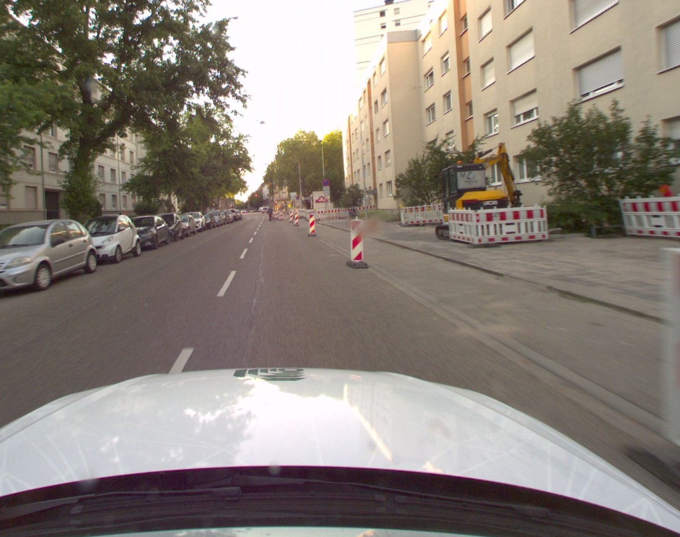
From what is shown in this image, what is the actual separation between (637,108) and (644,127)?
722 millimetres

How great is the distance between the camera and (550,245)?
12990 millimetres

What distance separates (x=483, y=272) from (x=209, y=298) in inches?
222

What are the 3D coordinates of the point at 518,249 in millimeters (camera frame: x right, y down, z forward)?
(4577, -563, 12458)

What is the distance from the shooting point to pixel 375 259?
1252cm

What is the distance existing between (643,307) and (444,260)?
551 centimetres

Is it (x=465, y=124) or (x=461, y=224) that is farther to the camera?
(x=465, y=124)

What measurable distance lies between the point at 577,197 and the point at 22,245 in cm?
1510

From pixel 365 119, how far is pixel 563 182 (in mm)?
38123

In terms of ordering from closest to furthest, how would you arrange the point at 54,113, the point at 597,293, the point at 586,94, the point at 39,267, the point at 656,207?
the point at 597,293 → the point at 39,267 → the point at 656,207 → the point at 54,113 → the point at 586,94

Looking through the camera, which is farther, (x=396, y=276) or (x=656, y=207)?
(x=656, y=207)

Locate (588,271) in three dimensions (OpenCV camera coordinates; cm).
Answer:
(439, -2, 883)

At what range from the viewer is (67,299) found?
7.15 metres

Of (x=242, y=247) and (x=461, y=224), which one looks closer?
(x=461, y=224)

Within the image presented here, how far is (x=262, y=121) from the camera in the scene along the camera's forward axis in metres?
35.2

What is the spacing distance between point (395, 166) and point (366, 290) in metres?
30.5

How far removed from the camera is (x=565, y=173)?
1394 centimetres

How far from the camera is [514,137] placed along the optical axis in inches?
887

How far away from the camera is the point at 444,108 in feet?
104

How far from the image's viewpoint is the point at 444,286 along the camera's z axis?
848 cm

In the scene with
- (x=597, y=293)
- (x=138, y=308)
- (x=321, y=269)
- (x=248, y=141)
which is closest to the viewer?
(x=138, y=308)

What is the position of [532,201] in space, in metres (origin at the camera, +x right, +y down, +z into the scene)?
(8.75, -3.21, 21.78)

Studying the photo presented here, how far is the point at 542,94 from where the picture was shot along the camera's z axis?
19771mm
